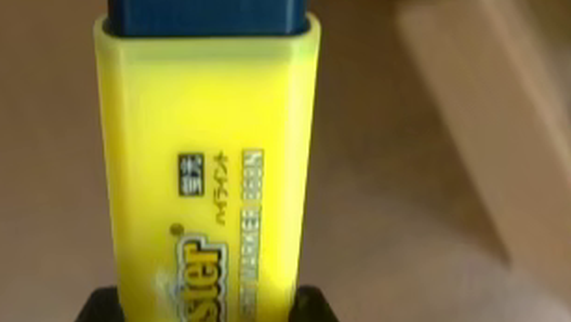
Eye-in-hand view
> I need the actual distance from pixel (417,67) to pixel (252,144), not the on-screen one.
~225mm.
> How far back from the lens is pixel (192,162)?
~73mm.
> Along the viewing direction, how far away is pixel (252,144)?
~73mm.
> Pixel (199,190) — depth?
~75mm.
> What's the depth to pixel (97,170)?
~281mm.
